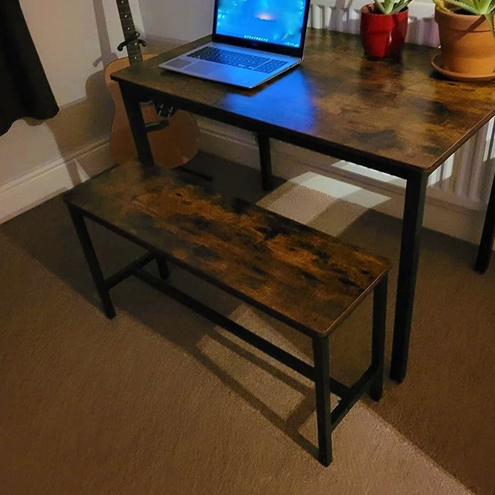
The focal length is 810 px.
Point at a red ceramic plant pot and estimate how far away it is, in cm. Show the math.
Pixel: (382, 32)
Edges: (360, 11), (401, 49)
Size in pixels = sqrt((401 - 360)^2 + (49 - 11)^2) = 56 px
Actual size: about 17.4 cm
Distance = focal length * actual size / size in pixels = 810 * 17.4 / 56 = 251.7 cm
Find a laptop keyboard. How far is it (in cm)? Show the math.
Pixel: (238, 58)
Edges: (190, 53), (283, 65)
Size in pixels = sqrt((283 - 190)^2 + (65 - 53)^2) = 94 px
Actual size: about 30.6 cm
Distance = focal length * actual size / size in pixels = 810 * 30.6 / 94 = 263.7 cm
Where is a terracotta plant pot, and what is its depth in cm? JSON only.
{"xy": [472, 40], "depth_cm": 229.3}
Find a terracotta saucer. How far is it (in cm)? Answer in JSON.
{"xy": [465, 77], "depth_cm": 235.8}
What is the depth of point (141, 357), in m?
2.603
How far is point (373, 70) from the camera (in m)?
2.503
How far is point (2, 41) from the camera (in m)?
3.007
